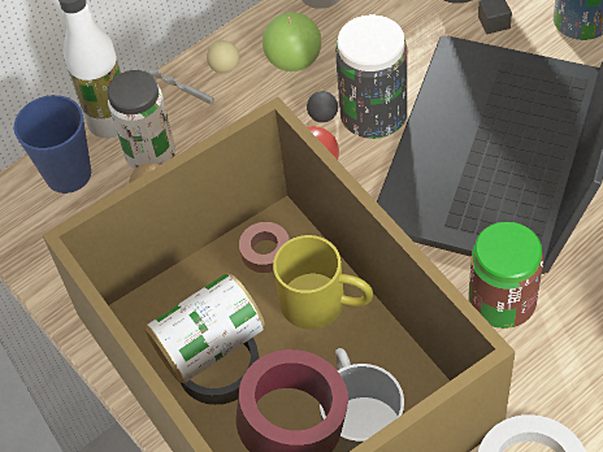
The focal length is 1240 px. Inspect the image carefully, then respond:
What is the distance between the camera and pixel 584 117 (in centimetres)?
152.9

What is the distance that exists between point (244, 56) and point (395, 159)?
269 millimetres

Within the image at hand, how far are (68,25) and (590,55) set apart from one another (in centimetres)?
66.5

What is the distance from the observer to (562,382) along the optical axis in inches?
53.10

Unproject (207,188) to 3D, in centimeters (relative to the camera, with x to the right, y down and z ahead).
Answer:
(-10.6, -4.2, 139.7)

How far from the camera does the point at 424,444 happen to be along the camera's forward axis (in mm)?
1211

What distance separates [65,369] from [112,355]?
31.07 inches

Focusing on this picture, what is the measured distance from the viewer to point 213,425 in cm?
134.7

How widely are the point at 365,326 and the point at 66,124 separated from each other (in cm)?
44.7

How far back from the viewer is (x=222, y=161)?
1.38 meters

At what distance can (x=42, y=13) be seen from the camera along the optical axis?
1.53 meters

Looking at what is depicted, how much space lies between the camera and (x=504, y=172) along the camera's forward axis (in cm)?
149.3

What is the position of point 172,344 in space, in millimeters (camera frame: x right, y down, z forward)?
(-134, 124, 1297)

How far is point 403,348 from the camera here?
1.38 m
